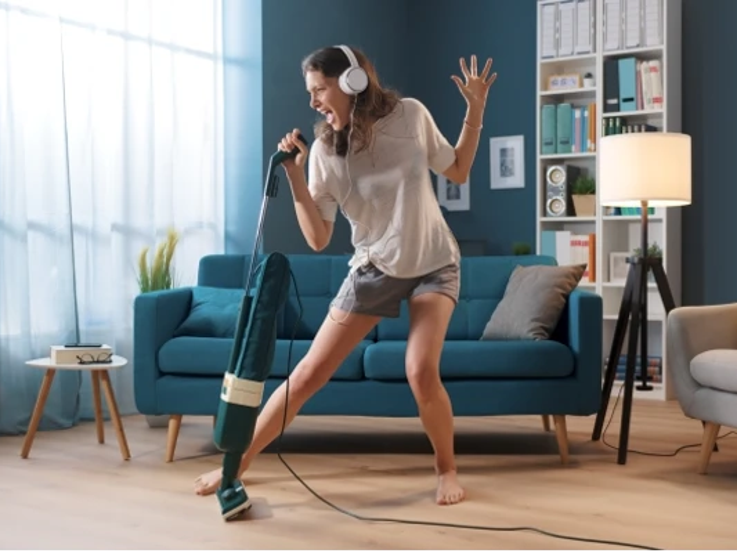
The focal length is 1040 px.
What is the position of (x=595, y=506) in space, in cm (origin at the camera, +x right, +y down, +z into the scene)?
(66, 67, 302)

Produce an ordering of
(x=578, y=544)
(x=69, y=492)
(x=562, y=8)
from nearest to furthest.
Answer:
(x=578, y=544), (x=69, y=492), (x=562, y=8)

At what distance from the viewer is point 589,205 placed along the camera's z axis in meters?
5.79

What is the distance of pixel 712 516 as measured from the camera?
9.51 feet

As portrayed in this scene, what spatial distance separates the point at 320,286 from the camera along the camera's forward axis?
440 cm

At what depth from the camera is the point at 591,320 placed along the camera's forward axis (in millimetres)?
3709

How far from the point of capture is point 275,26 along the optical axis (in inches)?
228

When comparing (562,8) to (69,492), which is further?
(562,8)

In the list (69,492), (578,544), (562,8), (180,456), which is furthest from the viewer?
(562,8)

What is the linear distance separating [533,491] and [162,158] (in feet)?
9.32

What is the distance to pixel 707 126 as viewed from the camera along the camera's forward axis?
18.5 ft

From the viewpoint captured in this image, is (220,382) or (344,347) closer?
(344,347)

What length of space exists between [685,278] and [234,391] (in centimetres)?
369

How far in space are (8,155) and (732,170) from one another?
3.67 meters

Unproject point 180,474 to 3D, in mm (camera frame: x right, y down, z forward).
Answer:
(-638, 673, 3528)

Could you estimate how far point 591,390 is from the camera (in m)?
3.69

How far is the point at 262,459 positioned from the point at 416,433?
84cm

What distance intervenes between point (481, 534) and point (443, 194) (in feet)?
13.6

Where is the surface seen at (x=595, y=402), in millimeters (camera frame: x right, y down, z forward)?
(812, 453, 3695)

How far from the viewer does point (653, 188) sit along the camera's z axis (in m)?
3.81

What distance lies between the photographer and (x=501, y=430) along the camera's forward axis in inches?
176

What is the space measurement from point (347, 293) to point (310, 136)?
129 inches

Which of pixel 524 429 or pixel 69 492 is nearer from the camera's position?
pixel 69 492
